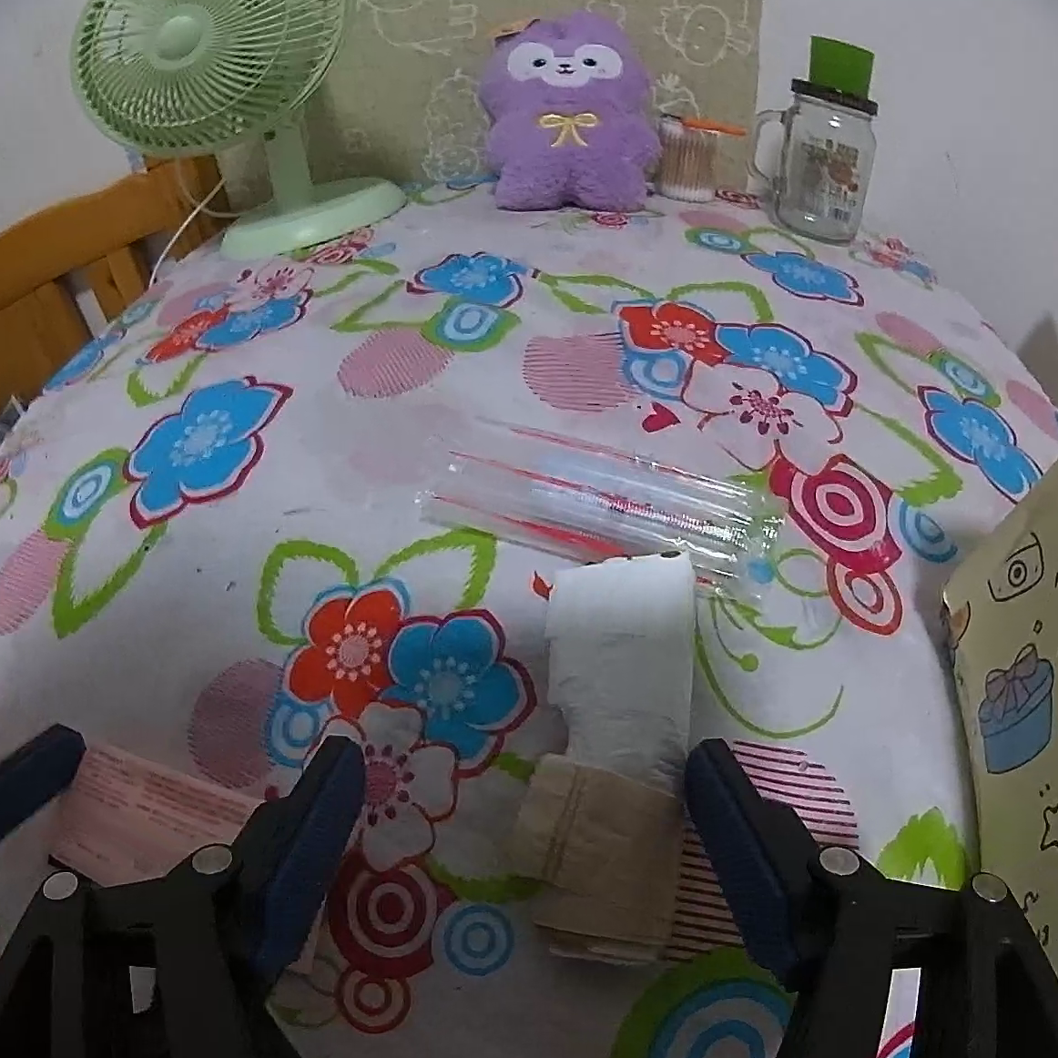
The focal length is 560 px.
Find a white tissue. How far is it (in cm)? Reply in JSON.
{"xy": [622, 617], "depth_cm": 13.2}
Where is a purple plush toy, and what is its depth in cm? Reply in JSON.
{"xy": [546, 145], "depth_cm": 31.5}
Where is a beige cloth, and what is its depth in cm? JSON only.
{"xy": [602, 836], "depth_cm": 10.8}
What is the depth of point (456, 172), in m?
0.440
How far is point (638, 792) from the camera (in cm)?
11.2
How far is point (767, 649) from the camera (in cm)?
14.3
